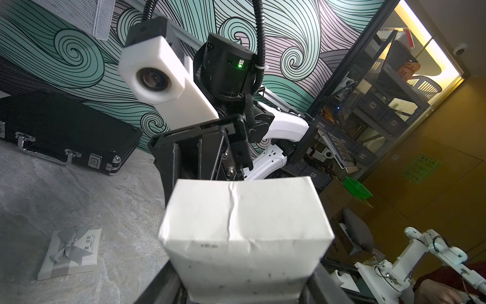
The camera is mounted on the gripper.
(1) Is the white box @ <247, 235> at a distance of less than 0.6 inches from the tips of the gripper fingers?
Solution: nope
